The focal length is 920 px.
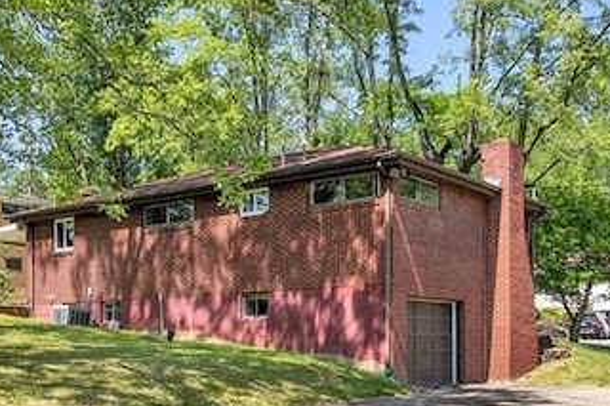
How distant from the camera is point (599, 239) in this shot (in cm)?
3272

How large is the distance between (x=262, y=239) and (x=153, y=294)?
15.6 ft

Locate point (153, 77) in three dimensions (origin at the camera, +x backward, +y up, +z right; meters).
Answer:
(-15.24, 2.10, -2.53)

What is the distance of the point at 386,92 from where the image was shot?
30400 mm

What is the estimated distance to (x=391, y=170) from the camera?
20.7 metres

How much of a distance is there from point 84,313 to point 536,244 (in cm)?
1595

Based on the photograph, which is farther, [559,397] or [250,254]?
[250,254]

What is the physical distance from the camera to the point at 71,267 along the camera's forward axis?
97.1ft

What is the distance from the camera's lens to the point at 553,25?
2754cm

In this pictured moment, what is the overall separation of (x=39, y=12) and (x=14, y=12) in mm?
619

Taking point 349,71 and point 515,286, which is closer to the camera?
point 515,286

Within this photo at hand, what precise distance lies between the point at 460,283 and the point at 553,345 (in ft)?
18.4

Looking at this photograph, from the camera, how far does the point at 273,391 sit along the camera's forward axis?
50.5ft

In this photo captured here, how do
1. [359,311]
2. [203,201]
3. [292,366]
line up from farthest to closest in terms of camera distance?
1. [203,201]
2. [359,311]
3. [292,366]

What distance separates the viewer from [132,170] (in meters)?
45.8

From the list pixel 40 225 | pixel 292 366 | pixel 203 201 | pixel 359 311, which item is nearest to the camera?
pixel 292 366

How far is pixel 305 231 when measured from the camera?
22.5 meters

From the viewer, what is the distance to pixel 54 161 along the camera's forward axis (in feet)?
53.2

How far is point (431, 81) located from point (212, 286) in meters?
11.4

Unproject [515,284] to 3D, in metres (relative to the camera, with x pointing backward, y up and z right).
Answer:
(-24.38, -2.13, 5.50)

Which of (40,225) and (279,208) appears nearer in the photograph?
(279,208)

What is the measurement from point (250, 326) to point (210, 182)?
3.96 metres

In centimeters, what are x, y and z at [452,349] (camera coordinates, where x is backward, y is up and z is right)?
(-2332, -364, 367)
